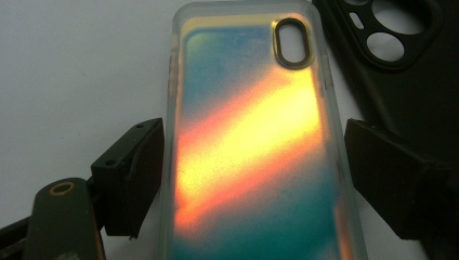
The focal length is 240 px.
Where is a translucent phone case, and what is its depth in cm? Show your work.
Pixel: (251, 146)
Endpoints: (167, 130), (341, 130)
Apparent size = 341 - 167 = 174 px
Real size ~ 6.8 cm
Depth = focal length * real size / apparent size = 240 * 6.8 / 174 = 9.4 cm
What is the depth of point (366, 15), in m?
0.116
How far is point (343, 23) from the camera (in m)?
0.115
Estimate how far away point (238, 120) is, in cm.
9.2
